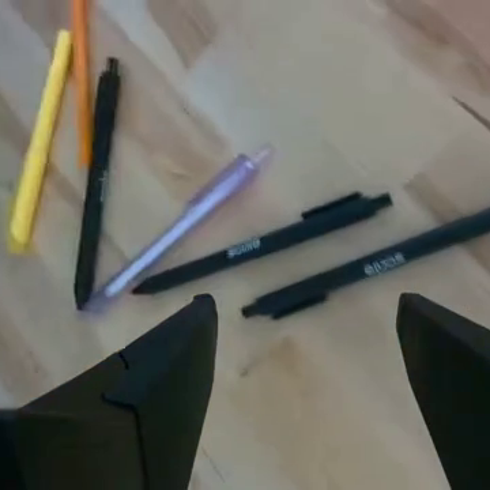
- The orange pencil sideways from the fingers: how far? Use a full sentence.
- To line the gripper up with the orange pencil, it needs to move 12.4 cm to the left.
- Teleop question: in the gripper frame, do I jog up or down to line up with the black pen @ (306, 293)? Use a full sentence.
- To aim directly at the black pen @ (306, 293), the end effector must shift, in its own frame, down.
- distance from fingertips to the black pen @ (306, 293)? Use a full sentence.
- The black pen @ (306, 293) lies roughly 10.5 cm from the fingertips.
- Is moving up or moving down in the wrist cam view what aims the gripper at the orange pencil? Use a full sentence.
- Aiming the end effector at the orange pencil requires, in the camera image, a move up.
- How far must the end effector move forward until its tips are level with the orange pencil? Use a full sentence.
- Moving straight along its axis, the tool tip reaches the level of the orange pencil after 16.6 cm.
